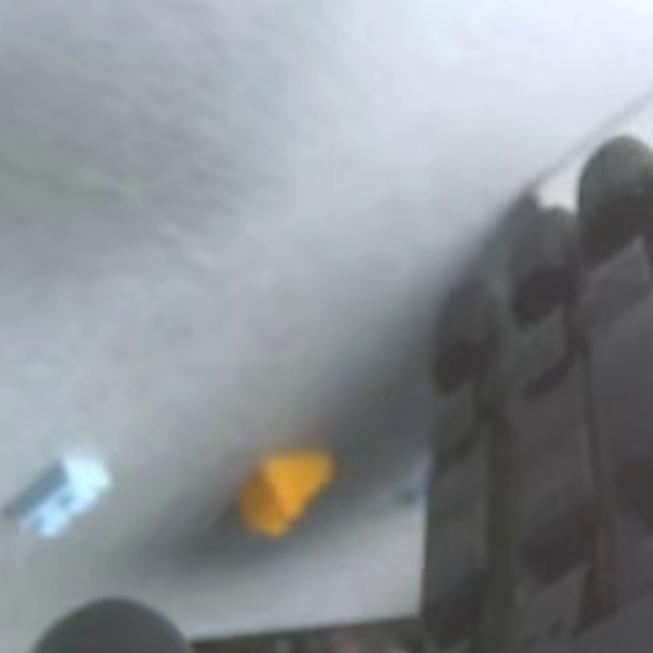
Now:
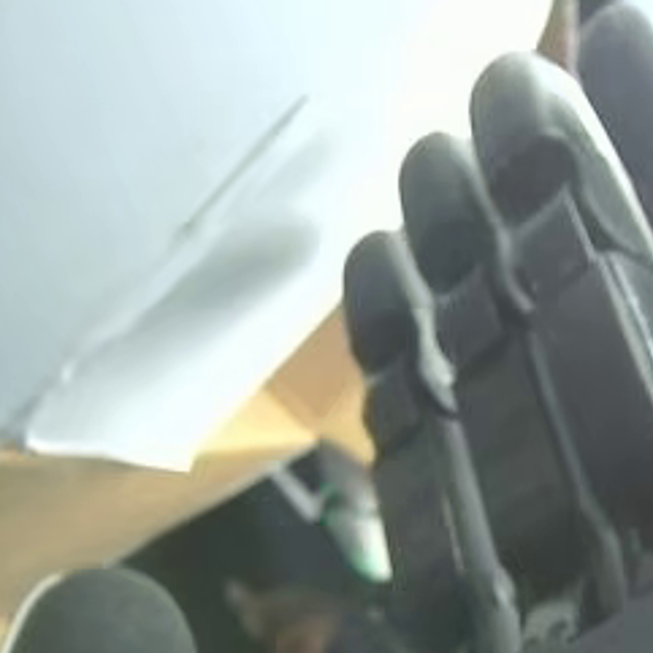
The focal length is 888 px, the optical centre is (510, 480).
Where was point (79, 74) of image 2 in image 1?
out of view
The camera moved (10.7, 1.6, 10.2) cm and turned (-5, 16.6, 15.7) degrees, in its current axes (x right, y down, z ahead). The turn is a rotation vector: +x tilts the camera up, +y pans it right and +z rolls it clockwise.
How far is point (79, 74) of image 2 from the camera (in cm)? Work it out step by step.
Match in image 1: out of view, so can't triangulate
Estimated depth ≈ 14.7 cm
